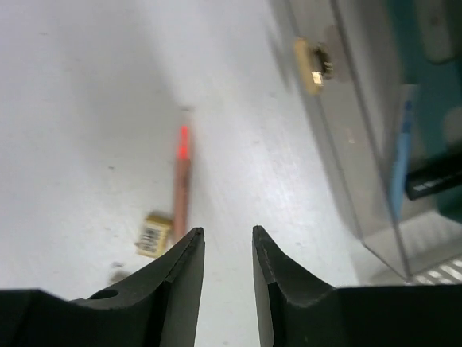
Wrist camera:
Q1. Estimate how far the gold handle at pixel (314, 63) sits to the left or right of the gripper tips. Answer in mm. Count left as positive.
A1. -56

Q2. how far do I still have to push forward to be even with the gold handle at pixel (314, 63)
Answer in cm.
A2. 12.0

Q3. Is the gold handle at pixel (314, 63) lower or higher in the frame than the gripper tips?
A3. higher

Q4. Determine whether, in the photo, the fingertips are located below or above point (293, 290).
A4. above

